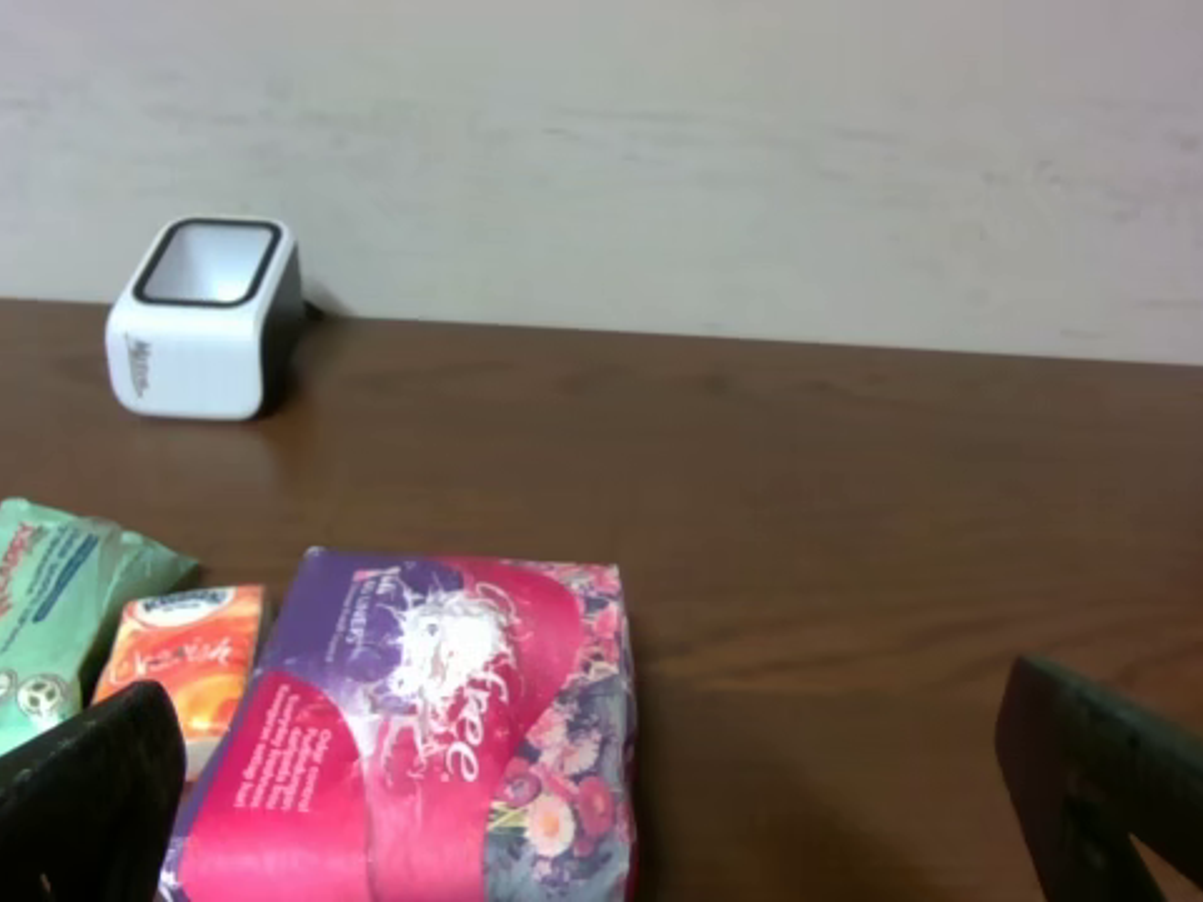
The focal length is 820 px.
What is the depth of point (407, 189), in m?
0.55
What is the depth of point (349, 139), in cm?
52.9
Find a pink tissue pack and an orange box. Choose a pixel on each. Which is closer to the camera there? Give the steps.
Pink tissue pack: pixel (419, 767), depth ≈ 21.4 cm
Orange box: pixel (186, 630), depth ≈ 28.9 cm
Comparison: 21.4 < 28.9
Answer: pink tissue pack
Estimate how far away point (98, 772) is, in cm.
7.8
